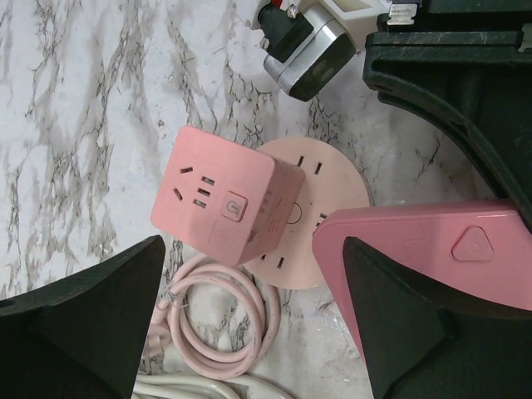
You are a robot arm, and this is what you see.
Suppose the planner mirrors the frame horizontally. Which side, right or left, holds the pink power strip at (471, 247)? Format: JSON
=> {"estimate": "left"}
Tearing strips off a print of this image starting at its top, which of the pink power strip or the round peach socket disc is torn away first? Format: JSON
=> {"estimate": "the round peach socket disc"}
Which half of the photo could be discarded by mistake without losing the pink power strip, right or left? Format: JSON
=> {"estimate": "left"}
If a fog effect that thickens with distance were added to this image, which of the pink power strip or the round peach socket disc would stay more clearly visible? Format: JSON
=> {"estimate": "the pink power strip"}
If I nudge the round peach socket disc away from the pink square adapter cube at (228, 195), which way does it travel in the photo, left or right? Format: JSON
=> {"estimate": "right"}
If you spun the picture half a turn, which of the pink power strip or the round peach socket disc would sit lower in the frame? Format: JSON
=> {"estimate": "the round peach socket disc"}
